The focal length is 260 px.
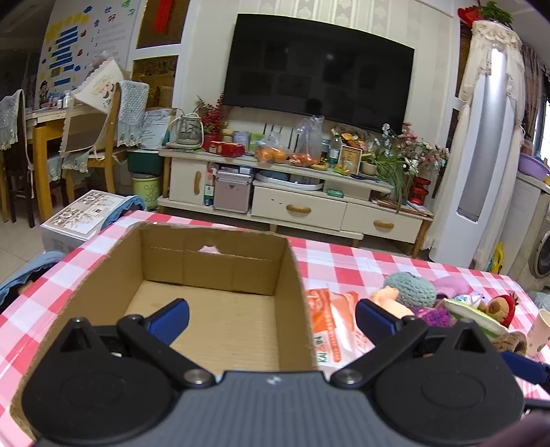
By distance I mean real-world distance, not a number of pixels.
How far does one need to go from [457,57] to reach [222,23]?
63.56 inches

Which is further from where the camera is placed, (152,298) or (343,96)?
(343,96)

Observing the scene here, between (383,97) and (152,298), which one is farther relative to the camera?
(383,97)

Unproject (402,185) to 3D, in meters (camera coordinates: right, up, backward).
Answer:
(0.776, 0.345, -1.407)

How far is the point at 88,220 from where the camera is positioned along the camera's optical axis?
0.489m

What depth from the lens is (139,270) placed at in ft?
1.072

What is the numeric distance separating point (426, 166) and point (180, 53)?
5.887 feet

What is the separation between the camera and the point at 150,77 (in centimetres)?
138.5

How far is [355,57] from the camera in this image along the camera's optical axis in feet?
3.982

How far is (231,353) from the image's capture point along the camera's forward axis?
0.887 ft

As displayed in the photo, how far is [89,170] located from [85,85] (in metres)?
0.733

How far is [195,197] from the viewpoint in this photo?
144.5cm

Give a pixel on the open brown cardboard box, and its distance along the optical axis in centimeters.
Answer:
(213, 292), 35.9 centimeters

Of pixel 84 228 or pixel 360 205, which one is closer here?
pixel 84 228

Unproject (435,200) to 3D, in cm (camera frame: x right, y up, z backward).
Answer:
(103.8, 27.1, -141.8)

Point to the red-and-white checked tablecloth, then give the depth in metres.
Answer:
[361, 268], 0.498 metres

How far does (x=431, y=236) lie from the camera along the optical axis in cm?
143.1

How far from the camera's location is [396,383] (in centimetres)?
5.4

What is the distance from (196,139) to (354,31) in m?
1.209
